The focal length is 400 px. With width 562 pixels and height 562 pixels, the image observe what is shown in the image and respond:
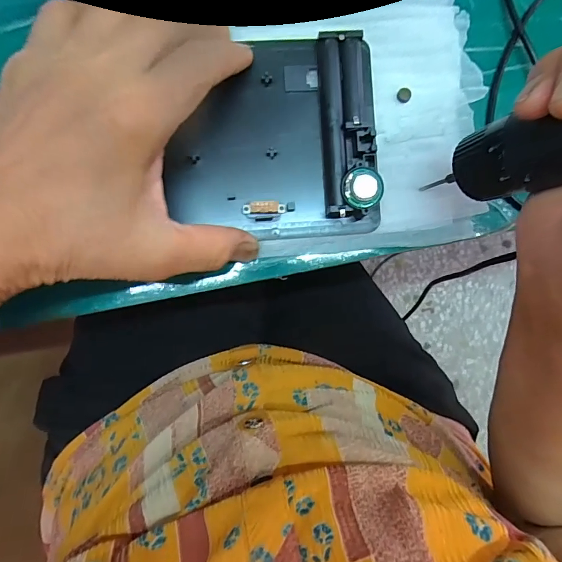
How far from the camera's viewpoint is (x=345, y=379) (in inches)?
13.09

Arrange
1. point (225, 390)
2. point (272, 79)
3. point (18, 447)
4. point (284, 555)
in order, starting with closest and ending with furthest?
point (284, 555) → point (272, 79) → point (225, 390) → point (18, 447)

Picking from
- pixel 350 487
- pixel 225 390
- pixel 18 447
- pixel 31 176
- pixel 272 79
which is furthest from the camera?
pixel 18 447

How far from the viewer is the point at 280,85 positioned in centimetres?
22.9

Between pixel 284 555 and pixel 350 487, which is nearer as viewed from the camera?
pixel 284 555

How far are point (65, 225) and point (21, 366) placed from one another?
18.34 inches

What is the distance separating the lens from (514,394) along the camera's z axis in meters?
0.239

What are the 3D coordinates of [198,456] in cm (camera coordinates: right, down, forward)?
(-5.2, 11.1, 25.3)

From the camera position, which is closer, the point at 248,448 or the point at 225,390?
the point at 248,448

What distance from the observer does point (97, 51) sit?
17.0 cm

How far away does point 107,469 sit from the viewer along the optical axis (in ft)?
0.973

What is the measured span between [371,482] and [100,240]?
0.594 ft

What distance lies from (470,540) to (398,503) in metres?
0.035

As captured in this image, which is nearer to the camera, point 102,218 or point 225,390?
point 102,218

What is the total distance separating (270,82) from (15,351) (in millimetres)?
494

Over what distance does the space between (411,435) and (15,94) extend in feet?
1.095

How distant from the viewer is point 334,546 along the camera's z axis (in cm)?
18.1

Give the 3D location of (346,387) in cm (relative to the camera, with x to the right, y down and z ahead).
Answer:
(5.4, 8.8, 32.9)

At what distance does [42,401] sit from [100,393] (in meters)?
0.064

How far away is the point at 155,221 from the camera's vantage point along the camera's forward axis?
0.595 feet

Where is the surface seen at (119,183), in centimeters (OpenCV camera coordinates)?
(-6.7, -4.0, 16.6)

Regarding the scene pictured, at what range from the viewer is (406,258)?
988 millimetres

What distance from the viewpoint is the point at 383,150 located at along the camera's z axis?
0.771 ft
